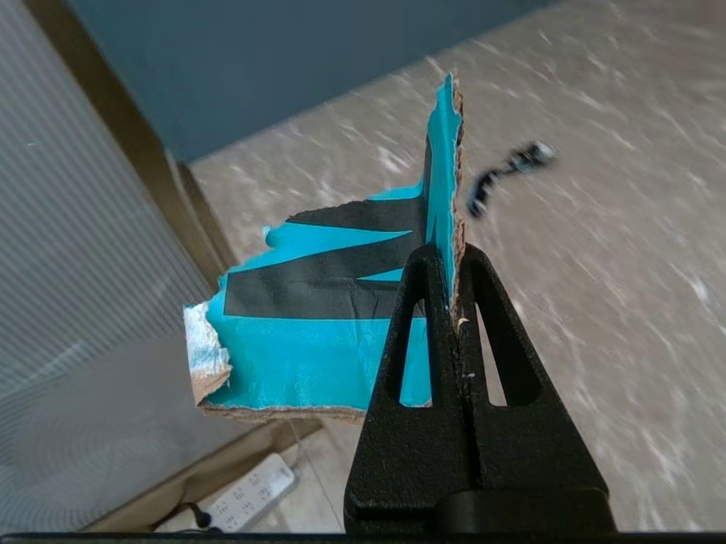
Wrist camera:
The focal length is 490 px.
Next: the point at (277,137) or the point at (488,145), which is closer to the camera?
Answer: the point at (488,145)
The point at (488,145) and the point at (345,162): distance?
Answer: around 11.5 centimetres
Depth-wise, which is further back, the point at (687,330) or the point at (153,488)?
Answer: the point at (153,488)
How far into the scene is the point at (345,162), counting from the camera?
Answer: around 39.5 centimetres
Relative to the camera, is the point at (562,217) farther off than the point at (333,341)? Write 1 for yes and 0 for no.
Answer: 1
